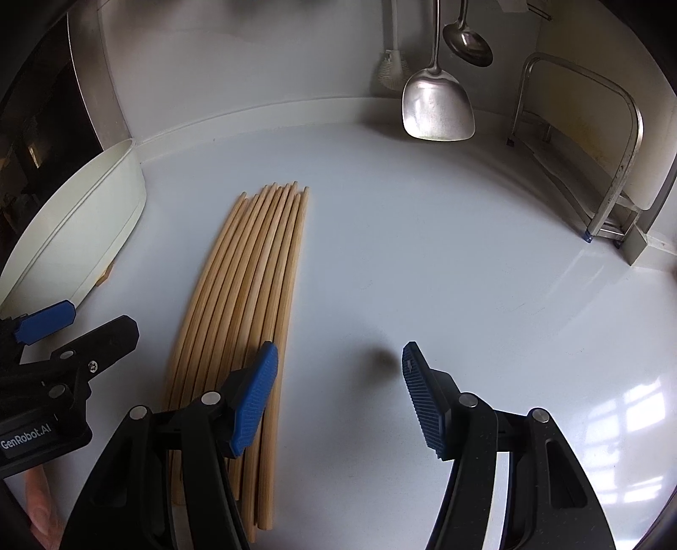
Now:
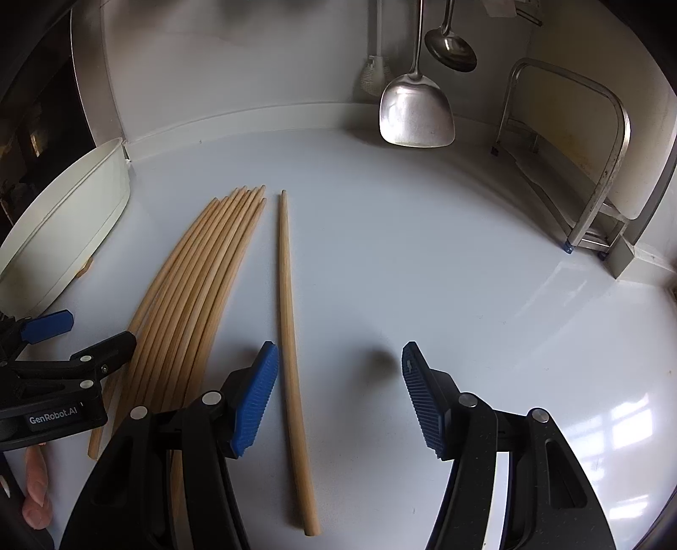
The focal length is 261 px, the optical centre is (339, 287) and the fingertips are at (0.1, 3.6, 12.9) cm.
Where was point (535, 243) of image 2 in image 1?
[555, 233]
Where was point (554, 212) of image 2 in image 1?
[574, 203]
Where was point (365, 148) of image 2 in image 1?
[385, 142]
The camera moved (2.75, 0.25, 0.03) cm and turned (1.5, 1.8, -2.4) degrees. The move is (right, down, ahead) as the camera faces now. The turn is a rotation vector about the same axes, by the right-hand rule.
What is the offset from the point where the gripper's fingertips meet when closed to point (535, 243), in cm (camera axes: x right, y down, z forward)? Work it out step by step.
Same point in image 1: (555, 233)
Lens distortion: too large to triangulate
Depth by eye ≈ 18.8 cm
Right of the camera ≈ 18.0 cm
Down from the camera ≈ -4.1 cm
Offset = (right, down, depth) - fingertips = (18.0, -4.1, 18.8) - (0.1, 3.6, 12.9) = (17.9, -7.7, 5.9) cm
Would closing now pinch that exact spot? no
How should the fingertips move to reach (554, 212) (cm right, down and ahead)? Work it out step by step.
Same point in image 1: (574, 203)
Lens distortion: too large to triangulate
Depth by eye ≈ 19.3 cm
Right of the camera ≈ 22.3 cm
Down from the camera ≈ -7.8 cm
Offset = (right, down, depth) - fingertips = (22.3, -7.8, 19.3) - (0.1, 3.6, 12.9) = (22.2, -11.4, 6.4) cm
Would closing now pinch that exact spot? no
